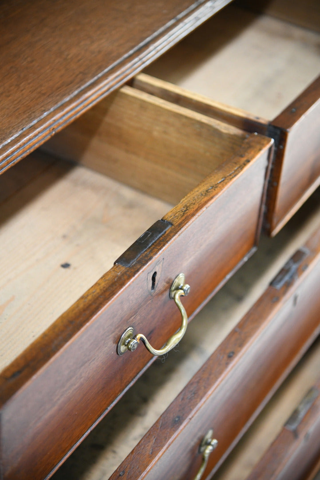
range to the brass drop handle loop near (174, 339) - 707 millimetres
